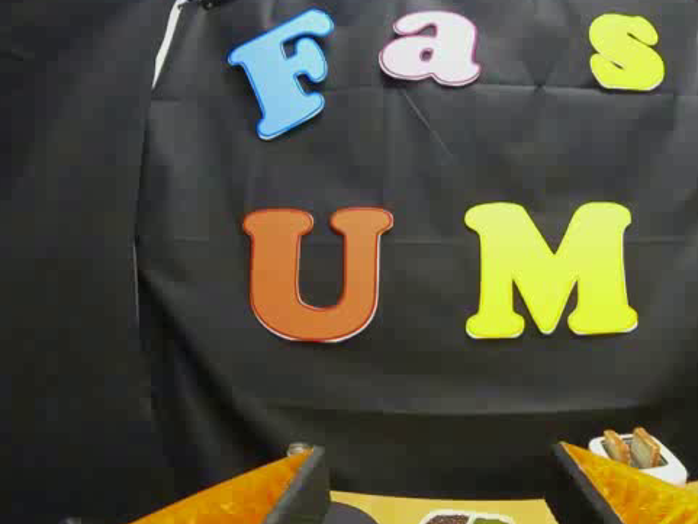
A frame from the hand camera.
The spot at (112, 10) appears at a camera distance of 91 cm.
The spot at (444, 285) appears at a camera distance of 88 cm.
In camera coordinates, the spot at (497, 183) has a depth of 89 cm.
